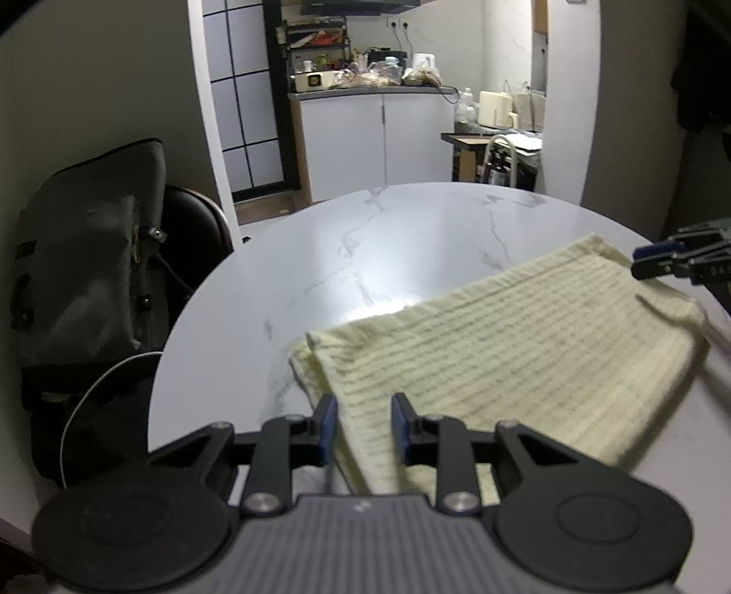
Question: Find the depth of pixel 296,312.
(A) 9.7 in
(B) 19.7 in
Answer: A

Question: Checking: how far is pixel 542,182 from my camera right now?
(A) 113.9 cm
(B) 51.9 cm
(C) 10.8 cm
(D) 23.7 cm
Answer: A

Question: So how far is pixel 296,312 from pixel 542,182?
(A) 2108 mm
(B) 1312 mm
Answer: B

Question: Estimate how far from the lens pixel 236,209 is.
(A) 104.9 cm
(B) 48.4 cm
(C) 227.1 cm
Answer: C

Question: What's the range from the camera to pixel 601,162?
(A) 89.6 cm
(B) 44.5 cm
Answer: A

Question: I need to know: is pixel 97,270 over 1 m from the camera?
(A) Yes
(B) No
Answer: B

